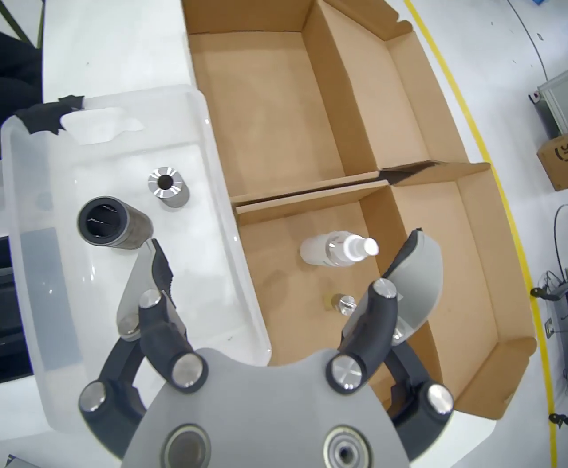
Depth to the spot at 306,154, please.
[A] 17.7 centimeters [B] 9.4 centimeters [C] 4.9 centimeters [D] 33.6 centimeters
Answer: D
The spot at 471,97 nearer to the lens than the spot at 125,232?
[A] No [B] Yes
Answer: A
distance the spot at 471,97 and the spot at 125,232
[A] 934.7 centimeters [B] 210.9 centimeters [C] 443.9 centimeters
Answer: B
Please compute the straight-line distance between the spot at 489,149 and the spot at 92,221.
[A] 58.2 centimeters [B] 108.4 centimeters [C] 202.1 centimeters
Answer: C
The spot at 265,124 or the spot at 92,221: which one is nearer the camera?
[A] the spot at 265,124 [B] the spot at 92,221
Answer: B
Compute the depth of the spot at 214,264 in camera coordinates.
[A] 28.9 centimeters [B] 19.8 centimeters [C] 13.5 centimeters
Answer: A
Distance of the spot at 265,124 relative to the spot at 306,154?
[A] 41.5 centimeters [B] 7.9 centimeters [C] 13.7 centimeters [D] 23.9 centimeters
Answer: B
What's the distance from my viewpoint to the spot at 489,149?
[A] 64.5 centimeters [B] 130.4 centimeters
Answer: B
